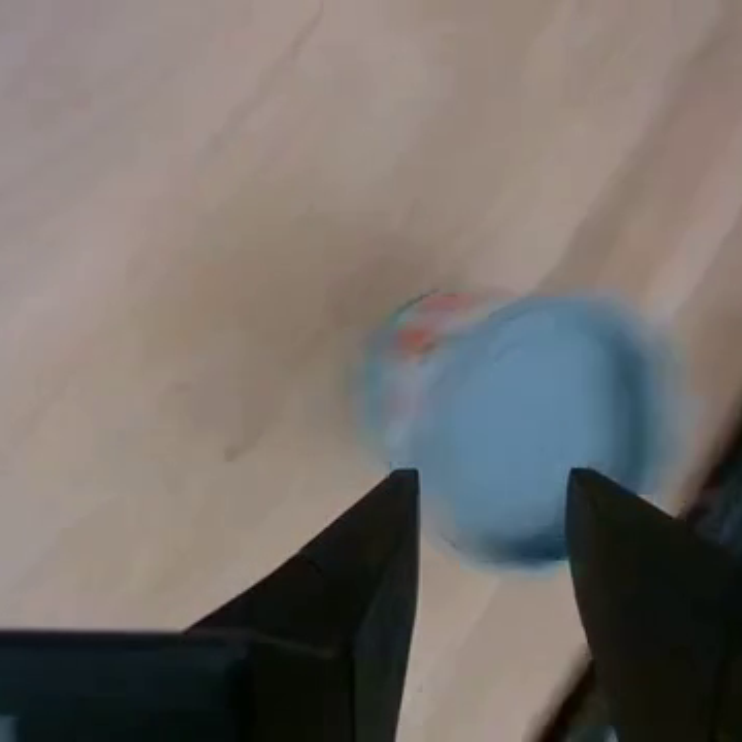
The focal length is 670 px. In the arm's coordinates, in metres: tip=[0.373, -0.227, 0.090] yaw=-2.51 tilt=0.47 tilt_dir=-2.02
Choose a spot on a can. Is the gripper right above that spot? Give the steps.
Can: at (516, 382)
Going straight down, the gripper lands at: (336, 405)
Offset right in the picture ≈ 0.026 m
Offset up in the picture ≈ 0.012 m
Picture right, in the arm's axes = (cos(yaw), sin(yaw)) = (cos(-2.51), sin(-2.51)) = (-0.807, -0.590)
Picture up, in the arm's axes = (-sin(yaw), cos(yaw)) = (0.590, -0.807)
Move = offset right × picture right + offset up × picture up = 0.026 × (-0.807, -0.590) + 0.012 × (0.590, -0.807) = (-0.014, -0.025) m
Goal = tip + move = (0.373, -0.227) + (-0.014, -0.025) = (0.359, -0.252) m
Distance to move = √((-0.014)² + (-0.025)²) = 0.029 m
Lined up (within 0.02 m)? 0.029 ≥ 0.02, so no
